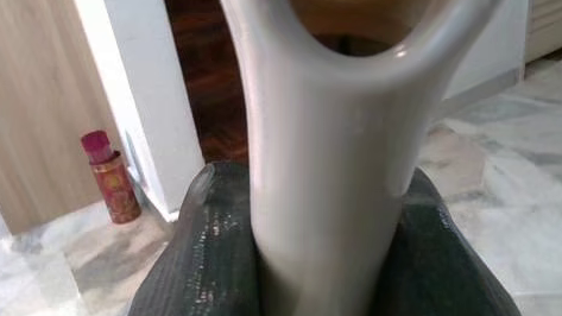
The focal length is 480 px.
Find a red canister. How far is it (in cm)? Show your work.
Position in the image: (112, 176)
Endpoints: (96, 182), (126, 170)
Apparent size = sqrt((126 - 96)^2 + (182 - 170)^2) = 32 px
Actual size: about 9.6 cm
Depth = focal length * actual size / apparent size = 480 * 9.6 / 32 = 144.0 cm
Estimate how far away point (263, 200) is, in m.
0.063
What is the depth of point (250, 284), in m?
0.066
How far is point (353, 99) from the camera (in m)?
0.062
